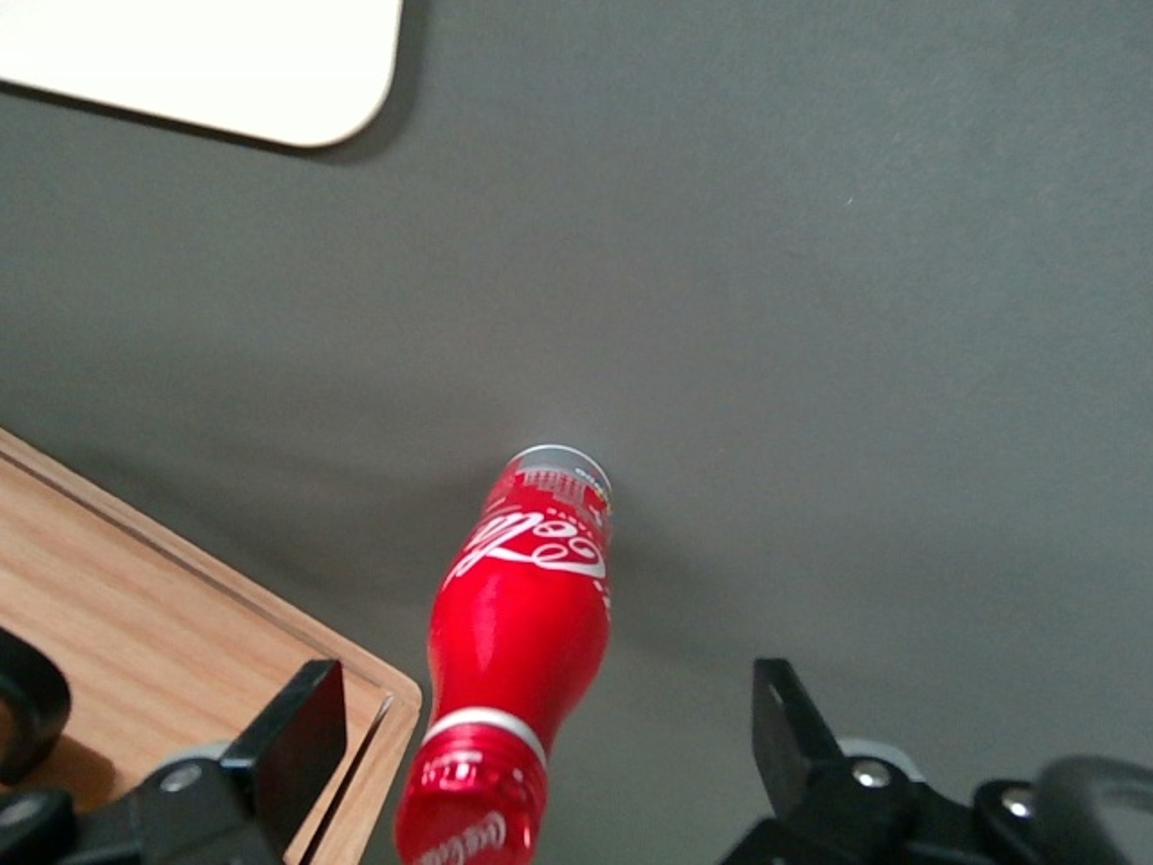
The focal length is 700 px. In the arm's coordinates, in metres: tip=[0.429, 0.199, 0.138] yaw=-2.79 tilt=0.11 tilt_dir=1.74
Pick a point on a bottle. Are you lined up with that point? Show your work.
Bottle: pixel (514, 669)
Spot straight below the gripper: (548, 622)
Error right in the picture ≈ -0.007 m
Error up in the picture ≈ -0.004 m
Picture right, in the arm's axes = (cos(yaw), sin(yaw)) = (cos(-2.79), sin(-2.79)) = (-0.939, -0.344)
Picture up, in the arm's axes = (-sin(yaw), cos(yaw)) = (0.344, -0.939)
Move = error right × picture right + error up × picture up = -0.007 × (-0.939, -0.344) + (-0.004) × (0.344, -0.939) = (0.005, 0.006) m
Target = tip + move = (0.429, 0.199) + (0.005, 0.006) = (0.434, 0.205) m
Distance to move = √(0.005² + 0.006²) = 0.008 m
Lined up (within 0.02 m)? 0.008 < 0.02, so yes
